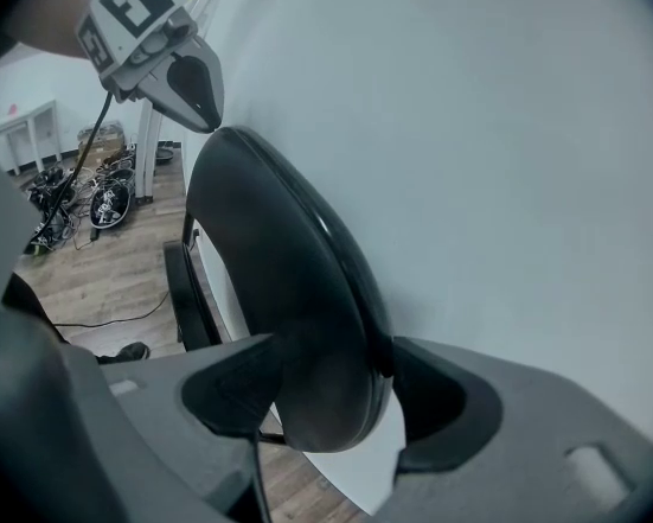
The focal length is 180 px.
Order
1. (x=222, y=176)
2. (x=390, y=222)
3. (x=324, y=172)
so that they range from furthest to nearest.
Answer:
(x=222, y=176), (x=324, y=172), (x=390, y=222)

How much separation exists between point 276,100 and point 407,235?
0.575 ft

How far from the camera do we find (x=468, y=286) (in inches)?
2.52

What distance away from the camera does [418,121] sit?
61 mm

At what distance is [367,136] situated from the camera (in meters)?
0.082

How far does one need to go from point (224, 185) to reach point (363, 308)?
0.497 ft

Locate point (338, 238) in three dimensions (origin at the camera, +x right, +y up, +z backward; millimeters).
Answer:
(7, 12, -97)

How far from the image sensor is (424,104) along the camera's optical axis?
5.6 cm

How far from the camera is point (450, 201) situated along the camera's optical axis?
0.062 meters

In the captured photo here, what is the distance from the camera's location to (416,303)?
85 mm

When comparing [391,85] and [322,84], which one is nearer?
[391,85]

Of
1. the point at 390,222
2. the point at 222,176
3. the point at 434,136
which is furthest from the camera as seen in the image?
the point at 222,176

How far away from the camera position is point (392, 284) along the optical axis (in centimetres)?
9.3

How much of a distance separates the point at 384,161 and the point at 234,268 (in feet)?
0.486

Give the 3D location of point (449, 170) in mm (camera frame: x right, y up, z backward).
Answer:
(51, 38, -59)

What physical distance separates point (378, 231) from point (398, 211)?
16 millimetres

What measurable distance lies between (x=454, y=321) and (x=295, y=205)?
0.348ft

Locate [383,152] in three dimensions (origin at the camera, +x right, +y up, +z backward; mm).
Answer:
(29, 55, -78)

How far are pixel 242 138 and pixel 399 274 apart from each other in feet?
0.515

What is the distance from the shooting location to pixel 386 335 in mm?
90

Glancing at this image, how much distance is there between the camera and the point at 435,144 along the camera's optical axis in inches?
2.33

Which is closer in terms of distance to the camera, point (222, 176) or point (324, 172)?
point (324, 172)
